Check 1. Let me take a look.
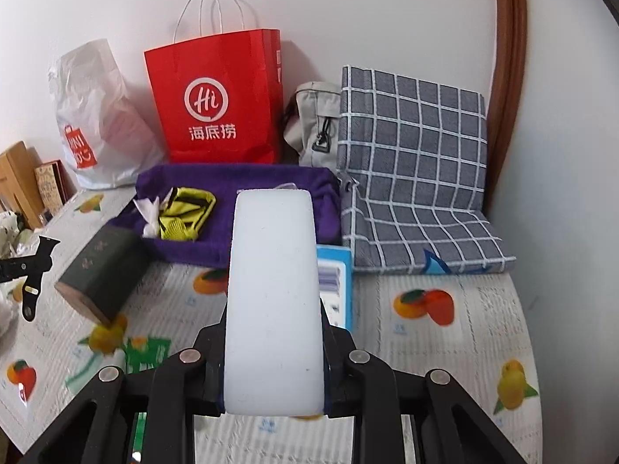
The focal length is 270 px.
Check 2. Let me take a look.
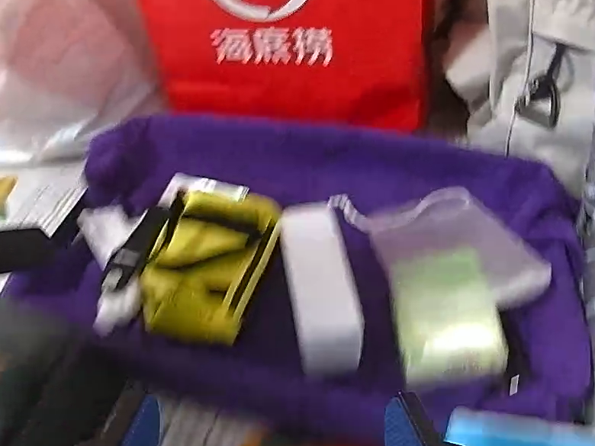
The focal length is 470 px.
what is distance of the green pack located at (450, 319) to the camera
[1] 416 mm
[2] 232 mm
2
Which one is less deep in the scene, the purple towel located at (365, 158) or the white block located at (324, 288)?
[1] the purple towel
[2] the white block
2
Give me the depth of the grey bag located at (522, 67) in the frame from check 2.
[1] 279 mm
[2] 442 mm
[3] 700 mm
1
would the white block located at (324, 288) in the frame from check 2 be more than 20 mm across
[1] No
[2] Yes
2
